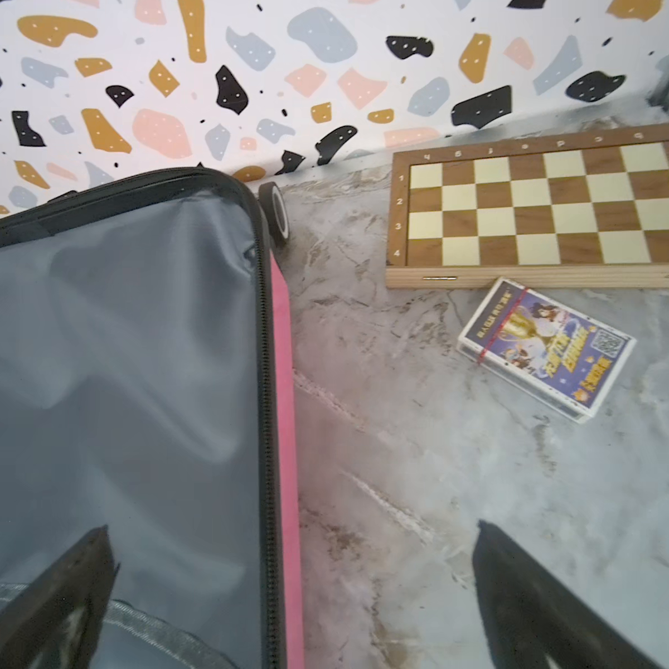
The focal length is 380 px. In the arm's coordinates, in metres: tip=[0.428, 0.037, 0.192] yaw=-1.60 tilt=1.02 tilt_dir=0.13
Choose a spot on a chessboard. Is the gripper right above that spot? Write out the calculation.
Chessboard: pixel (626, 207)
Going straight down, the gripper lands at: (362, 561)
Offset right in the image ≈ 0.206 m
Offset up in the image ≈ 0.202 m
Image right, in the arm's axes = (cos(yaw), sin(yaw)) = (cos(-1.60), sin(-1.60)) = (-0.029, -1.000)
Image up, in the arm's axes = (-sin(yaw), cos(yaw)) = (1.000, -0.029)
Move = offset right × image right + offset up × image up = 0.206 × (-0.029, -1.000) + 0.202 × (1.000, -0.029) = (0.196, -0.212) m
New position = tip + move = (0.428, 0.037) + (0.196, -0.212) = (0.624, -0.175) m
Distance to move = √(0.196² + (-0.212)²) = 0.289 m
Lined up (within 0.02 m)? 0.289 ≥ 0.02, so no
